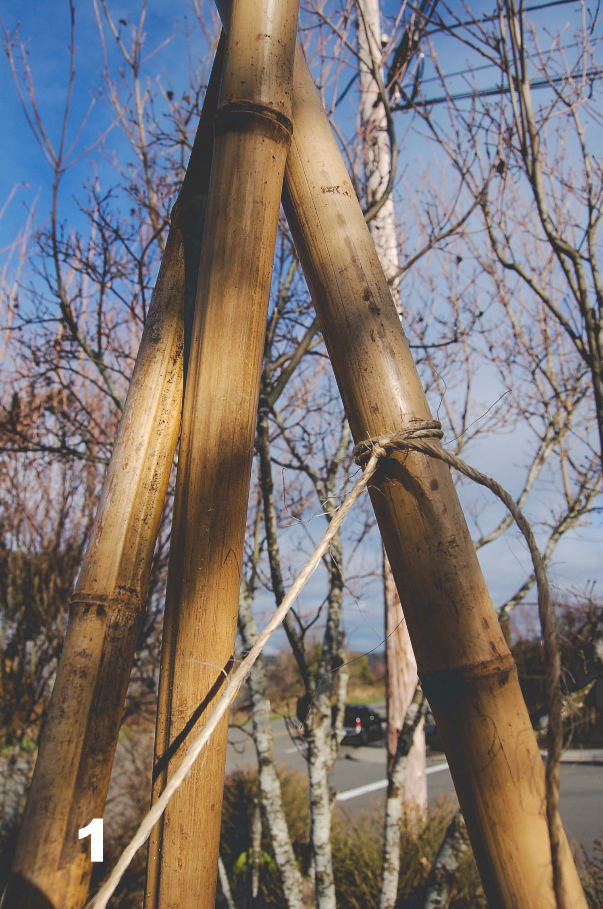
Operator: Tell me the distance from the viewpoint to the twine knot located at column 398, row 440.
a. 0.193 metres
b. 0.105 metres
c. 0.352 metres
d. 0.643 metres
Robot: d. 0.643 metres
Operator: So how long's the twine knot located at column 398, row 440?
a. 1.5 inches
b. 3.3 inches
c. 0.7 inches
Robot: b. 3.3 inches
